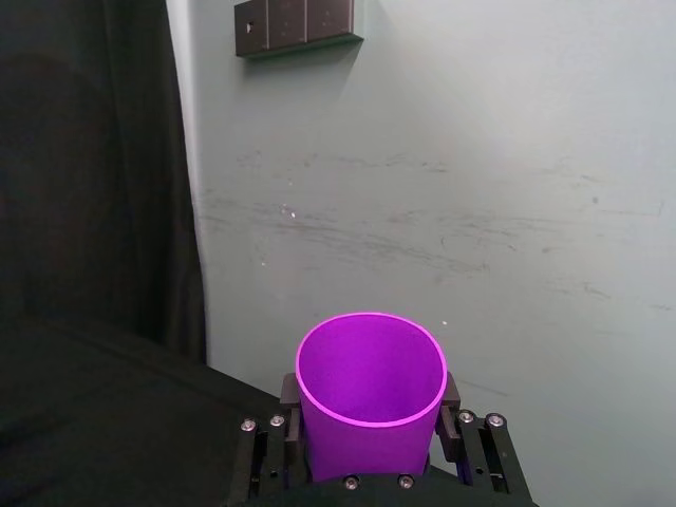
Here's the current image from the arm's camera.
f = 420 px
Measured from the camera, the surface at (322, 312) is 0.824 m away.
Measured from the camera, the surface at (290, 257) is 0.848 m away.
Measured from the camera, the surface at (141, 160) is 0.854 m away.
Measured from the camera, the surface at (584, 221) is 0.528 m away.
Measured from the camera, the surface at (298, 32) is 0.694 m away.
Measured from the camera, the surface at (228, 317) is 1.006 m away.
